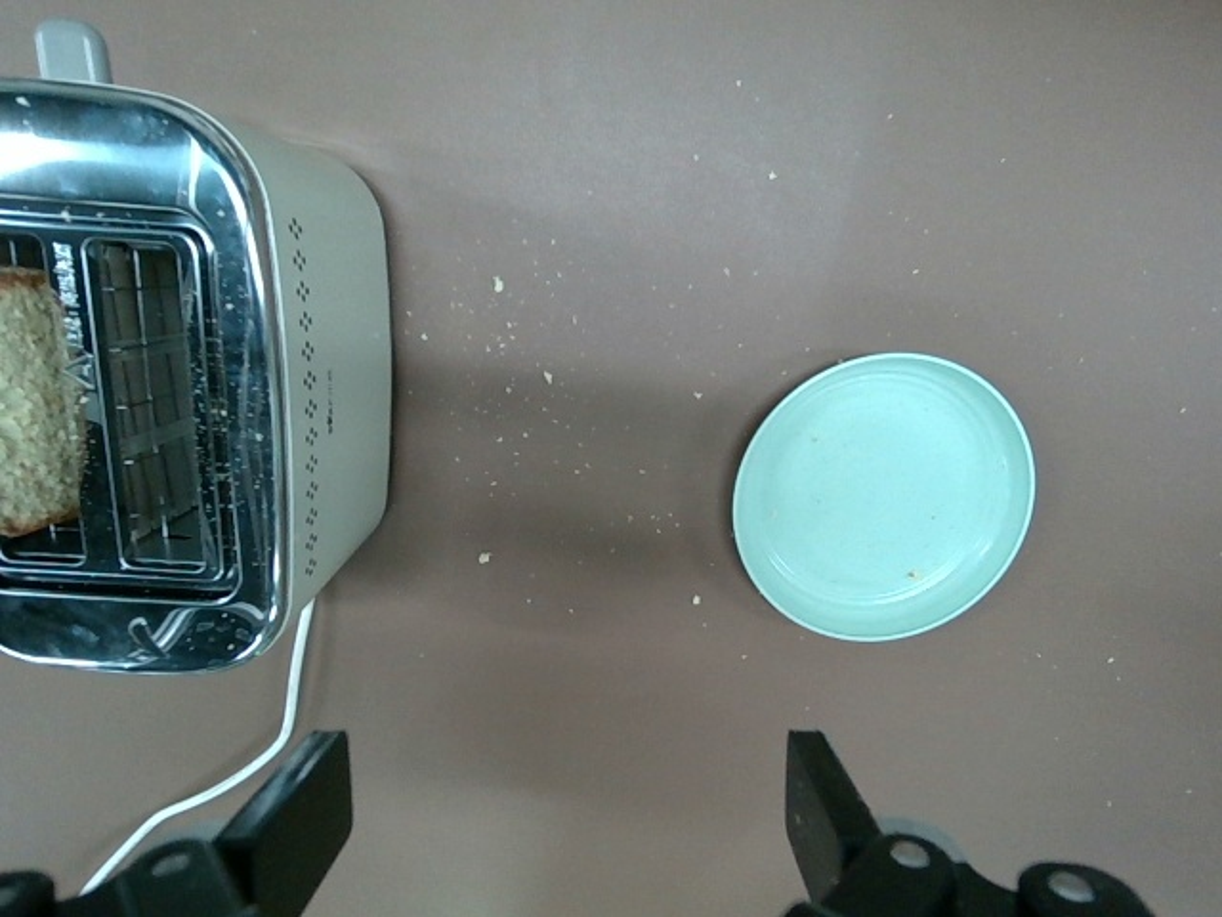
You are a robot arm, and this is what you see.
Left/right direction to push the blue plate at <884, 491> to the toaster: left.
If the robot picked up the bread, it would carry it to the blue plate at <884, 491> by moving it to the right in the frame.
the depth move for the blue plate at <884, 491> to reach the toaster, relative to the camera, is closer
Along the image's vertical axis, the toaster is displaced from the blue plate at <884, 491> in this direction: up.
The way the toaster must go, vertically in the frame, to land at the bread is down.
